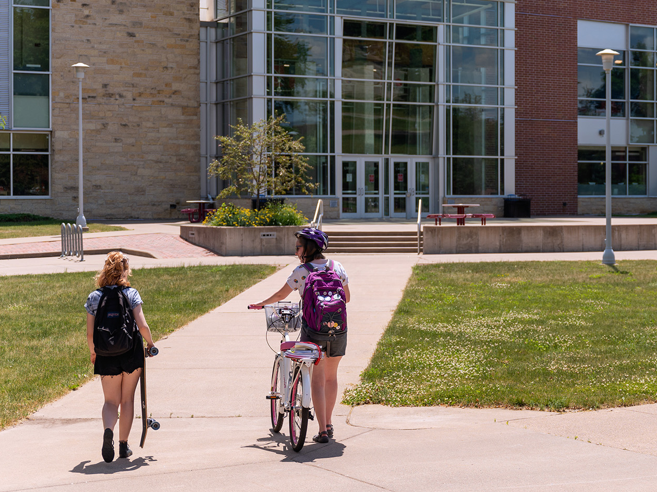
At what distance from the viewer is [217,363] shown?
922 cm

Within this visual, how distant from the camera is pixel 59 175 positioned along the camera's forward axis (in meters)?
34.9

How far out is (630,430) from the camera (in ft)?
20.4

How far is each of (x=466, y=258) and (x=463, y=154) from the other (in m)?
13.3

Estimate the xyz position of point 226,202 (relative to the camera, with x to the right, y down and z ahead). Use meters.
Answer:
(-3.83, -1.63, 31.73)

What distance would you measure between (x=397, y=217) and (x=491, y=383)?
25537 mm

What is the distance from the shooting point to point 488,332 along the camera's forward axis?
34.3 feet

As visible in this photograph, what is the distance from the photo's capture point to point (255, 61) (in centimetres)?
3098

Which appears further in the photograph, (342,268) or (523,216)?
(523,216)

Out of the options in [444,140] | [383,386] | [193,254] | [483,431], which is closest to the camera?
[483,431]

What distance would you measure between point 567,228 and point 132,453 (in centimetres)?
1942

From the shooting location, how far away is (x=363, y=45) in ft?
108

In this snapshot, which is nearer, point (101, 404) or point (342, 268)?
point (342, 268)

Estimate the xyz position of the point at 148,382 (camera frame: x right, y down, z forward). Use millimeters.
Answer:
(-1781, 1357, 8385)

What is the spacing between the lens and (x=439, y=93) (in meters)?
33.4

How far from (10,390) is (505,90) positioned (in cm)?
2947

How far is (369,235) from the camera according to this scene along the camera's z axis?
79.4 feet

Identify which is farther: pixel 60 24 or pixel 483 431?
pixel 60 24

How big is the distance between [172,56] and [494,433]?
3194 cm

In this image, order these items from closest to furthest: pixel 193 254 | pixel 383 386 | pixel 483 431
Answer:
1. pixel 483 431
2. pixel 383 386
3. pixel 193 254

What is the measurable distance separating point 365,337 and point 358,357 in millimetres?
1187

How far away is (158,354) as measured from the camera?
981 cm

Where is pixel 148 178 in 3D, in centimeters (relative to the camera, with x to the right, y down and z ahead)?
(-761, -285, 3585)
